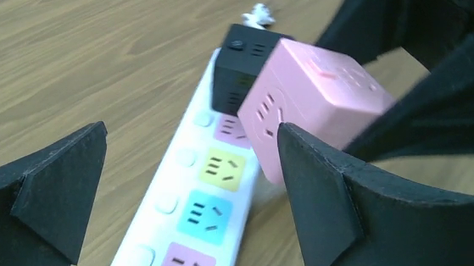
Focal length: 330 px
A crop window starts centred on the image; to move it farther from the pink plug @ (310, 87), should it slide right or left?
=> left
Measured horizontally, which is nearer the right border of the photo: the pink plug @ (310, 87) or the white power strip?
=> the pink plug
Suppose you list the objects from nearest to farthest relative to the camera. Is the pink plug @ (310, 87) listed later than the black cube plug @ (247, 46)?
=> no
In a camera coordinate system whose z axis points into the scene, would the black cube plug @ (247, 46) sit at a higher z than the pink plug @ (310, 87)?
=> yes
